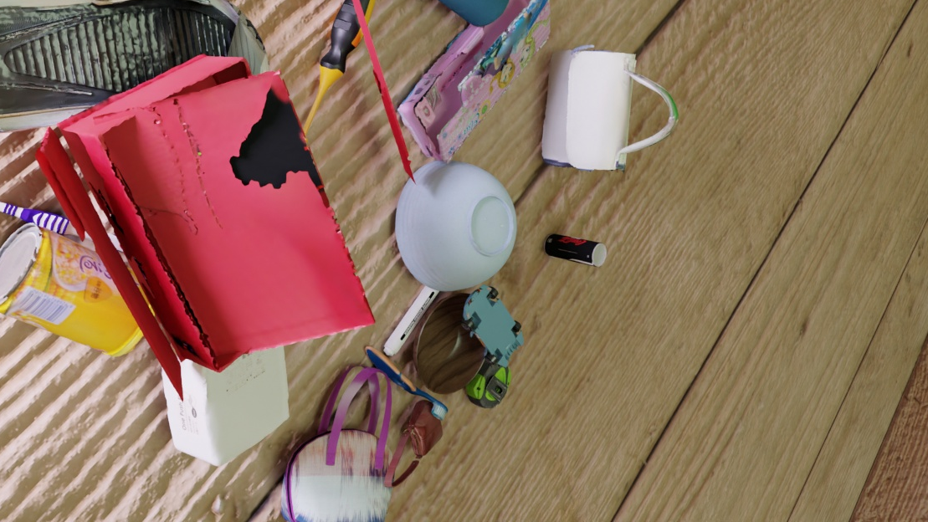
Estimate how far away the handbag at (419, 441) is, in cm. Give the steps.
Opposite edges: (430, 403), (385, 485)
Real span across the line of sight ≈ 10.4 cm
Span in pixels = √((430 − 385)² + (485 − 403)²) = 94 px
Focal length ≈ 770 px
Depth = focal length × real span ÷ span in pixels = 770 × 10.4 ÷ 94 = 85.2 cm
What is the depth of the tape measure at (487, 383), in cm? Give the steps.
Opposite edges: (503, 366), (476, 405)
Real span across the line of sight ≈ 6.0 cm
Span in pixels = √((503 − 476)² + (405 − 366)²) = 47 px
Depth = focal length × real span ÷ span in pixels = 770 × 6.0 ÷ 47 = 98.3 cm
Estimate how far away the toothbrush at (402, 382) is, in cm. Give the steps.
Opposite edges: (365, 348), (445, 416)
Real span across the line of sight ≈ 11.6 cm
Span in pixels = √((445 − 365)² + (416 − 348)²) = 105 px
Depth = focal length × real span ÷ span in pixels = 770 × 11.6 ÷ 105 = 85.1 cm
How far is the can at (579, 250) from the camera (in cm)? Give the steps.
Opposite edges: (544, 243), (606, 257)
Real span across the line of sight ≈ 8.3 cm
Span in pixels = √((606 − 544)² + (257 − 243)²) = 64 px
Depth = focal length × real span ÷ span in pixels = 770 × 8.3 ÷ 64 = 99.9 cm
